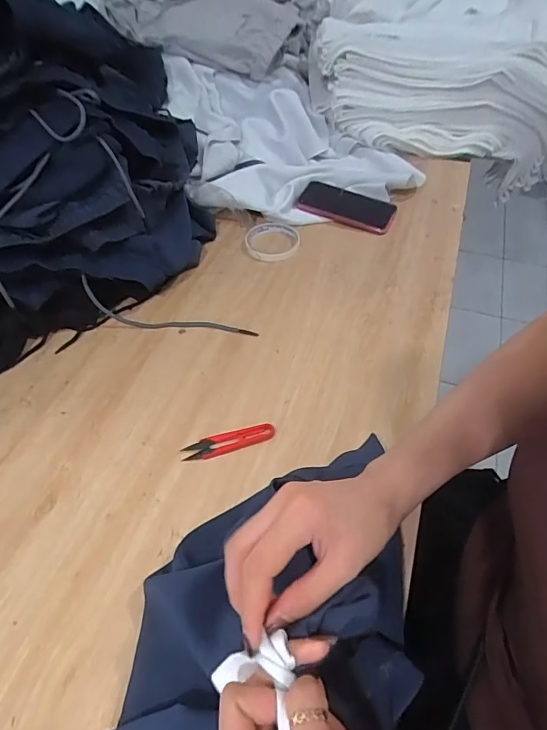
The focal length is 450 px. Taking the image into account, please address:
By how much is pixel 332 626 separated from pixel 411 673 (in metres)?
0.086

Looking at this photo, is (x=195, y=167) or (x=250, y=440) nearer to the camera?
(x=250, y=440)

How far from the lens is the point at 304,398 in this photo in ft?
1.760

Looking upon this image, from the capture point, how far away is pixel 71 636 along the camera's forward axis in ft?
1.250

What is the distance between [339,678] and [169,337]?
0.439 m

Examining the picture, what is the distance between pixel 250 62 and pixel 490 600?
905 mm

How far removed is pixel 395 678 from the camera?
0.961 ft

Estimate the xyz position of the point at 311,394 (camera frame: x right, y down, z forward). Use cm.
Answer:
(4.5, 3.5, 53.9)

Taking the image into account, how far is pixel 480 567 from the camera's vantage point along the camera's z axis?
1.122ft

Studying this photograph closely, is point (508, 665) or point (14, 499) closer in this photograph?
point (508, 665)

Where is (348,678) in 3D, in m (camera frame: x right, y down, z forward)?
(0.047, 0.198, 0.287)

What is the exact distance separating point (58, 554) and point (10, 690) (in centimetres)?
10.5

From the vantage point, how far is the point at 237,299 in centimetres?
65.0

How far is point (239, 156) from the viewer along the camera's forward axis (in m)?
0.785

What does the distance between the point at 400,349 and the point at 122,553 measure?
0.393m

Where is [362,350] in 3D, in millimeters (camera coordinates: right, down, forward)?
(114, -18, 581)

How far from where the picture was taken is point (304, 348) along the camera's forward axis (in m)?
0.587

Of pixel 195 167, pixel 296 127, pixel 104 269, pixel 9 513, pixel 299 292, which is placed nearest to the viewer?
pixel 9 513

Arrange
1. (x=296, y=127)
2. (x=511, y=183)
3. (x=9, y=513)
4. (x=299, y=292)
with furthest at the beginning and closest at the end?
(x=511, y=183), (x=296, y=127), (x=299, y=292), (x=9, y=513)

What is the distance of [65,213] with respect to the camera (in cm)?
54.3

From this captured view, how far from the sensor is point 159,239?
639 millimetres

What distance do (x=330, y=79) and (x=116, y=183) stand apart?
0.519 metres

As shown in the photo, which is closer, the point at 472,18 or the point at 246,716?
the point at 246,716
